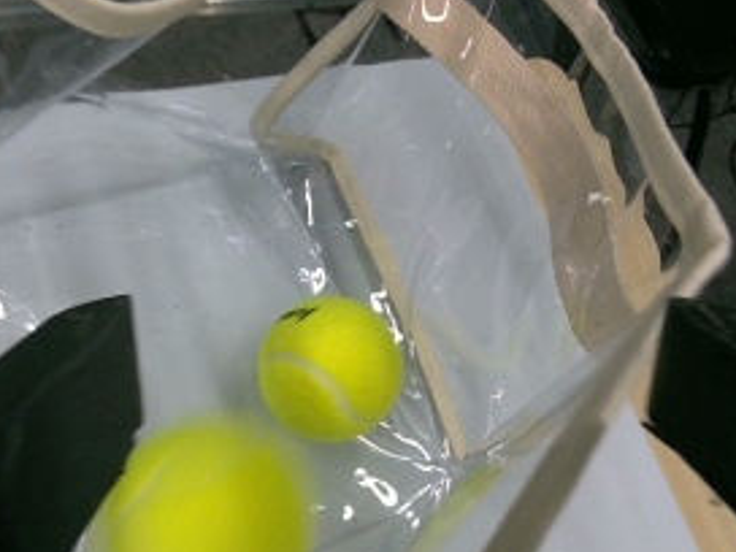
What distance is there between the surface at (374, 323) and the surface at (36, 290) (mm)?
168
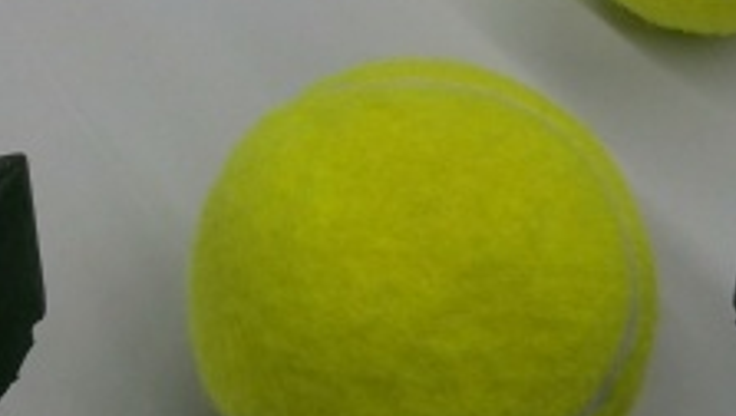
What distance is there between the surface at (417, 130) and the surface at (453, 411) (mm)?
31
